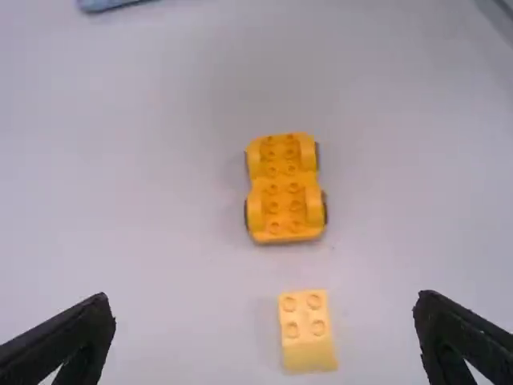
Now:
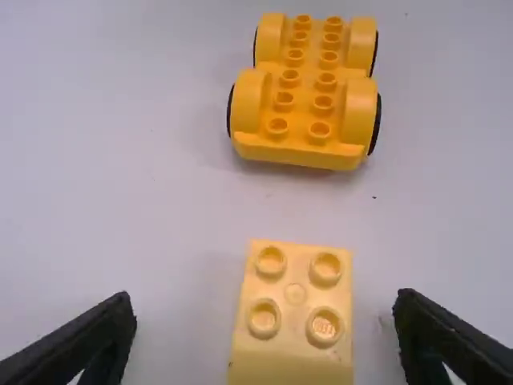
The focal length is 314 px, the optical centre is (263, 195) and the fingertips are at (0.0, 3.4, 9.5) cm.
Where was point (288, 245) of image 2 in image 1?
[295, 294]
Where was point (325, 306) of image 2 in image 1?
[317, 318]
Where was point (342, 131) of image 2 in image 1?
[308, 221]
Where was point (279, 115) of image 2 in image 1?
[273, 218]
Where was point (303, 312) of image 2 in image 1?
[308, 323]
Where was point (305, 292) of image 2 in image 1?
[307, 314]
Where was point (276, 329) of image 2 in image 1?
[299, 333]
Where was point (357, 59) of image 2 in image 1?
[307, 166]
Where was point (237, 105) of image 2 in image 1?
[251, 216]
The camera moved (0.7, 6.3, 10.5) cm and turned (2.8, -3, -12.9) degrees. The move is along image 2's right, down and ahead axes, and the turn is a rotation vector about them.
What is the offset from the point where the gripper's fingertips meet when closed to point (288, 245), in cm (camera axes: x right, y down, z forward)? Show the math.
In image 1: (295, 294)
Lens distortion: small
With the camera's turn undone = (295, 294) rotated by (-2.8, 3, 12.9) degrees = (287, 318)
Parallax in y = 318 - 245 = 73 px
Pixels from centre = 318 - 195 = 123 px
Depth = (focal length · move down - pixels from centre · move ahead) / parallax = (314 · 6.3 - 123 · 10.5) / 73 = (1978.2 - 1291.5) / 73 = 686.7 / 73 = 9.4 cm
Right of the camera = (x - centre x) · depth / focal length = (288 - 263) · 9.4 / 314 = 0.7 cm
Down from the camera = (y - centre y) · depth / focal length = (245 - 195) · 9.4 / 314 = 1.5 cm
From the fingertips = (right, down, depth) - fingertips = (0.7, 1.5, 9.4) - (0.0, 3.4, 9.5) = (0.7, -1.9, -0.1) cm
Would the fingertips close on that exact spot? maybe
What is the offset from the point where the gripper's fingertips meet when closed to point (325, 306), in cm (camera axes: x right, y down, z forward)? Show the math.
In image 1: (317, 318)
Lens distortion: small
With the camera's turn undone = (317, 318) rotated by (-2.8, 3, 12.9) degrees = (304, 348)
Parallax in y = 348 - 306 = 42 px
Pixels from centre = 348 - 195 = 153 px
Depth = (focal length · move down - pixels from centre · move ahead) / parallax = (314 · 6.3 - 153 · 10.5) / 42 = (1978.2 - 1606.5) / 42 = 371.7 / 42 = 8.8 cm
Right of the camera = (x - centre x) · depth / focal length = (325 - 263) · 8.8 / 314 = 1.7 cm
Down from the camera = (y - centre y) · depth / focal length = (306 - 195) · 8.8 / 314 = 3.1 cm
From the fingertips = (right, down, depth) - fingertips = (1.7, 3.1, 8.8) - (0.0, 3.4, 9.5) = (1.7, -0.3, -0.7) cm
Would the fingertips close on that exact spot? yes
